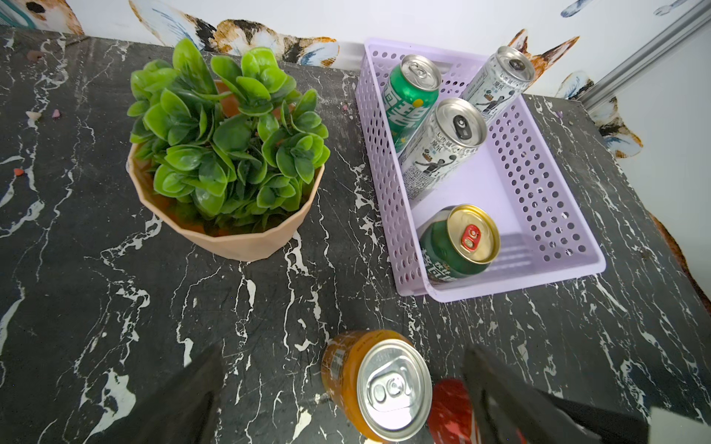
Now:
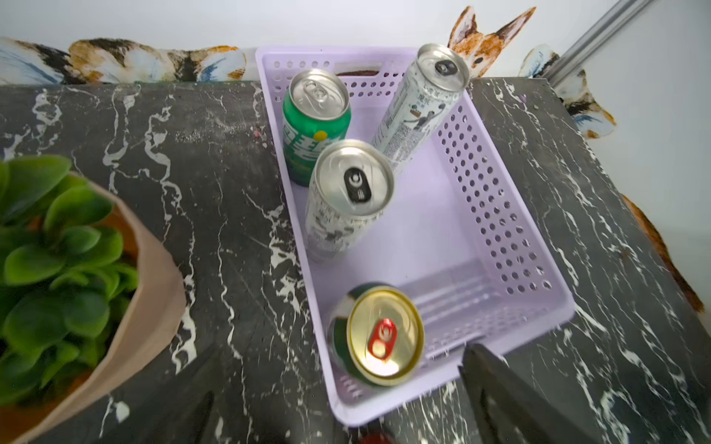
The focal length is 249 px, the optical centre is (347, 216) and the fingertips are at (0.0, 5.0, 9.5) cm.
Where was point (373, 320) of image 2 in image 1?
[465, 224]
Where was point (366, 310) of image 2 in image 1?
[458, 217]
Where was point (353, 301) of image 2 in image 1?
[448, 211]
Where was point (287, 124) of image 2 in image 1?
[391, 92]
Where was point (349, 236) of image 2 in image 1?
[447, 167]
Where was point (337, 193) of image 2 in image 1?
[449, 130]
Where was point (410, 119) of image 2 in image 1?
[482, 102]
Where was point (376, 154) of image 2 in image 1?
[472, 111]
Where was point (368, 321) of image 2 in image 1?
[461, 224]
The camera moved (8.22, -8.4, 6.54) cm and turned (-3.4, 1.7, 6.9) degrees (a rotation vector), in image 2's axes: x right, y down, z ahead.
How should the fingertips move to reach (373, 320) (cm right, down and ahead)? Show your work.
In image 1: (465, 224)
Lens distortion: small
Without the rotation = (465, 224) rotated by (3.4, -1.7, -6.9) degrees = (455, 196)
Parallax in y = 196 - 320 = -124 px
Pixels from centre = 196 - 216 = -20 px
Depth = (focal length · move down - pixels from centre · move ahead) / parallax = (249 · (-8.4) - (-20) · 6.54) / (-124) = (-2091.6 - (-130.8)) / (-124) = -1960.8 / (-124) = 15.8 cm
Right of the camera ≈ 1.6 cm
Down from the camera ≈ 6.2 cm
From the fingertips = (right, down, depth) - fingertips = (1.6, 6.2, 15.8) - (0.0, 5.0, 9.5) = (1.6, 1.2, 6.3) cm
Would closing now pinch that exact spot? no
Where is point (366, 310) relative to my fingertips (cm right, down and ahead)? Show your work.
In image 1: (458, 217)
Lens distortion: small
Without the rotation = (458, 217) rotated by (3.4, -1.7, -6.9) degrees = (448, 190)
Parallax in y = 190 - 310 = -120 px
Pixels from centre = 190 - 216 = -26 px
Depth = (focal length · move down - pixels from centre · move ahead) / parallax = (249 · (-8.4) - (-26) · 6.54) / (-120) = (-2091.6 - (-170.04)) / (-120) = -1921.56 / (-120) = 16.0 cm
Right of the camera ≈ 1.2 cm
Down from the camera ≈ 5.7 cm
From the fingertips = (right, down, depth) - fingertips = (1.2, 5.7, 16.0) - (0.0, 5.0, 9.5) = (1.2, 0.7, 6.5) cm
Would closing now pinch that exact spot? no
